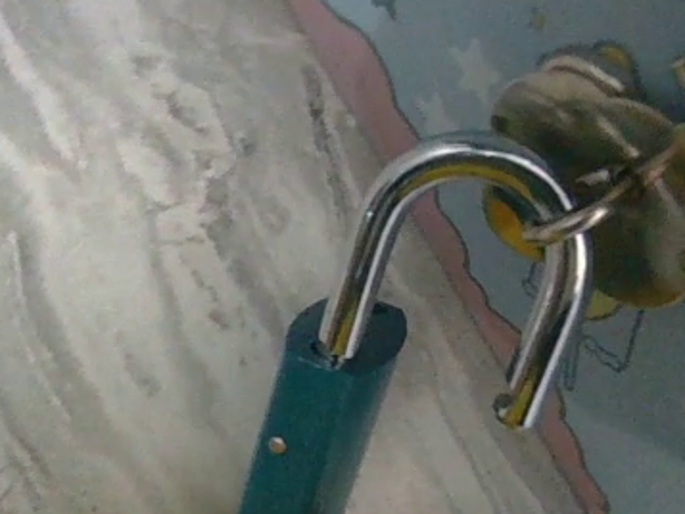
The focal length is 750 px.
farther from camera: the spot at x=188, y=390 or the spot at x=636, y=277? Use a full sentence.
=> In this photo, of the spot at x=188, y=390 and the spot at x=636, y=277, the more distant one is the spot at x=188, y=390.
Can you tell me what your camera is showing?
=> It shows an open teal padlock with a shiny silver shackle, a metal ring with brass-colored pieces hooked on the shackle, and a marbled gray-white surface beside a blue area patterned with stars.
The teal padlock at x=317, y=428 closer than 100 millimeters to the lens? Reply YES or NO.
=> YES
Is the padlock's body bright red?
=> No, the padlock's body is teal.
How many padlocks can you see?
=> Just one.
Is the camera closer to the spot at x=563, y=50 than to the spot at x=586, y=472? Reply YES or NO.
=> YES
